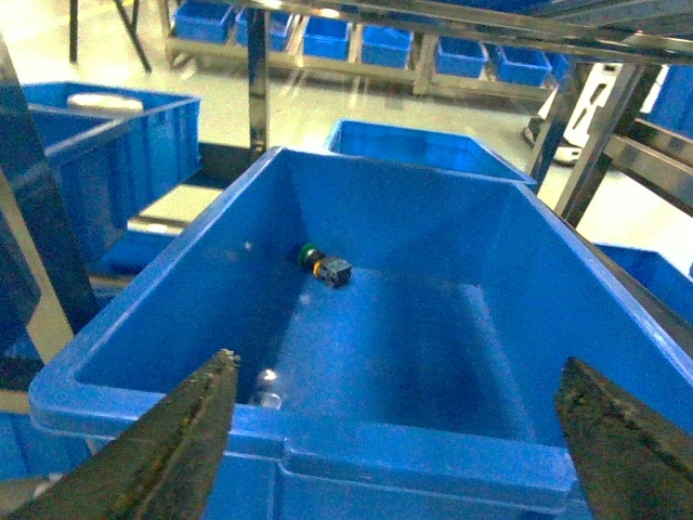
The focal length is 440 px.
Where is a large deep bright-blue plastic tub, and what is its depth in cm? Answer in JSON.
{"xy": [415, 385], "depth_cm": 46.5}
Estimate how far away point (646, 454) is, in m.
0.071
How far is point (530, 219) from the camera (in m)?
0.525
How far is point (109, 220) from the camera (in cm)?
61.3
